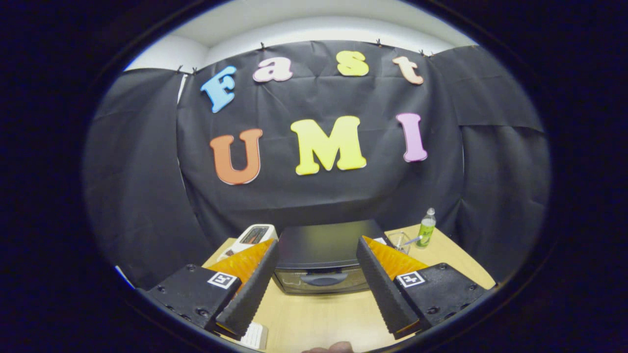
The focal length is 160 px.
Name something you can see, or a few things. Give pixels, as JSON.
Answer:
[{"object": "person", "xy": [333, 347]}]

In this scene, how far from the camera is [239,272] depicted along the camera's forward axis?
77 mm

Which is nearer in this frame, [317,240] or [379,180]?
[317,240]

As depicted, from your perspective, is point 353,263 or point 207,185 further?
point 207,185

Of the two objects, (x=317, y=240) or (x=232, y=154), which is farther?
(x=232, y=154)

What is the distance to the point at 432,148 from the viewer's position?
78.1cm

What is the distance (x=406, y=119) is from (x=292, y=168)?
0.730 m

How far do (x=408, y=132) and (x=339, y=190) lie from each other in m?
0.555

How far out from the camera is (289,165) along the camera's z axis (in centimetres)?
78.5

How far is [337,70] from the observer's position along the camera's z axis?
0.728 meters

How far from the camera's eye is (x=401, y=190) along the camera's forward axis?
2.650 feet

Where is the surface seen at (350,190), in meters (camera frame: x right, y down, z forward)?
(0.162, 0.068, 0.800)

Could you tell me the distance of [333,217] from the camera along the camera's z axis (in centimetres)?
80.7

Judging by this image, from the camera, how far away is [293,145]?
2.563 feet

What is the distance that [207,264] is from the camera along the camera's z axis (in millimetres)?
461

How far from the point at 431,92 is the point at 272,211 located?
1.371 m

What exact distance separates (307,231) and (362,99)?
2.671ft

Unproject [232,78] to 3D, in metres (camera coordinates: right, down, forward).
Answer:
(-0.572, -0.768, 0.707)
